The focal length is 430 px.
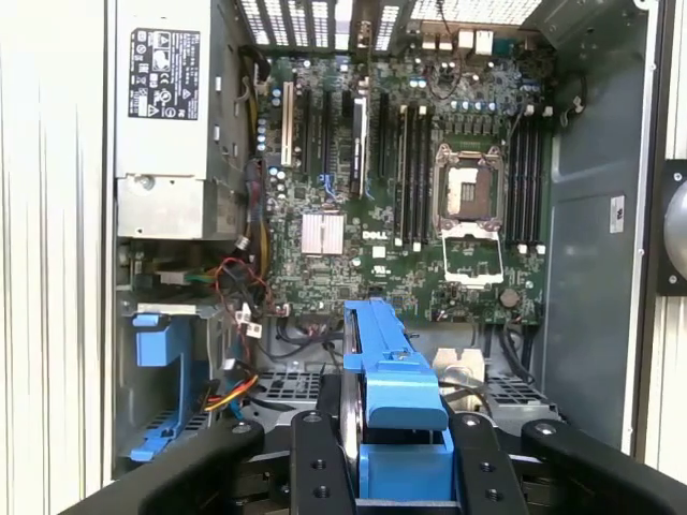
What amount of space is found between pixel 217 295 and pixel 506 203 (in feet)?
1.051

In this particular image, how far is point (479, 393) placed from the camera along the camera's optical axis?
38.2 centimetres

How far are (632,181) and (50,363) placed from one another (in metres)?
0.615

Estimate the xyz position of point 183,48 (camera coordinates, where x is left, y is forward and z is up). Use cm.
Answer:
(11.6, 30.5, 15.6)

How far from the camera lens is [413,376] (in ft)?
0.362

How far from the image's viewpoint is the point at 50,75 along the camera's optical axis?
1.523 ft

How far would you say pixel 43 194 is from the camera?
47.4 centimetres

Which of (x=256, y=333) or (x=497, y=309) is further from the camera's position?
(x=497, y=309)

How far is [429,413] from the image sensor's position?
0.102 meters

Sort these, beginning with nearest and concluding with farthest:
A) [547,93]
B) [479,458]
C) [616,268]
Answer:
[479,458] → [616,268] → [547,93]

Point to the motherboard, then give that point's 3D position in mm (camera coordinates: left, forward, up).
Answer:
(429, 214), at (-95, 465, 54)

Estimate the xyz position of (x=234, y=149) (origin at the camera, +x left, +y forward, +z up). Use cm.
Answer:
(9.9, 39.0, 10.5)

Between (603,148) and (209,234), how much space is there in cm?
35.4

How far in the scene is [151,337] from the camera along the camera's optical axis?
0.324 m

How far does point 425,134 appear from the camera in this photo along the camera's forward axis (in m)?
0.456

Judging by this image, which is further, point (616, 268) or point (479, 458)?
point (616, 268)

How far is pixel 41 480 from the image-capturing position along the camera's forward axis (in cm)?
48.5

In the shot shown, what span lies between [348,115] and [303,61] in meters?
0.076
